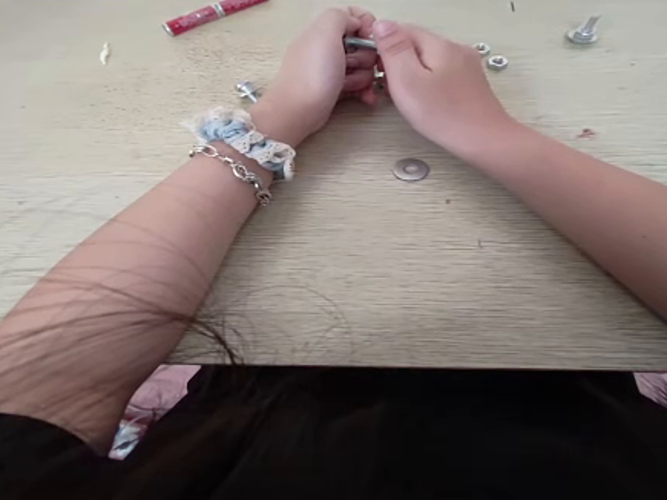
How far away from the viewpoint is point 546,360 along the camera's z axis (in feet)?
0.85

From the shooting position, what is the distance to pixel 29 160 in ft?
1.09

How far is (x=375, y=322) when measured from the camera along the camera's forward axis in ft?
0.89

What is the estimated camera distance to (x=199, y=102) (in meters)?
0.34

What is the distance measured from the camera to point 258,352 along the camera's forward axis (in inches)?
10.53

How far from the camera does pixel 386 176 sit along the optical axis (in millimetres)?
306

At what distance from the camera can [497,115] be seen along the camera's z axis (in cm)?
26.3

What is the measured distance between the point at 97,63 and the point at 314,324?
0.32m

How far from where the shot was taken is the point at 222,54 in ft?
1.19

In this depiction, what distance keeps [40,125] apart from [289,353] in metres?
0.28

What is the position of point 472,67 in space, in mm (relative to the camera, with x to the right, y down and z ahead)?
(81, -139, 267)

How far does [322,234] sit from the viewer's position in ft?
0.96

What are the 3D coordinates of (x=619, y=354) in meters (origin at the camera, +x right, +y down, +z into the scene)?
(0.144, 0.068, 0.258)

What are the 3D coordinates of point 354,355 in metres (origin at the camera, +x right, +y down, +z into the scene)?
(0.011, 0.071, 0.265)

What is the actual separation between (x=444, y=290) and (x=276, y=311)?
93 mm

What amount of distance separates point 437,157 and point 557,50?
6.27 inches
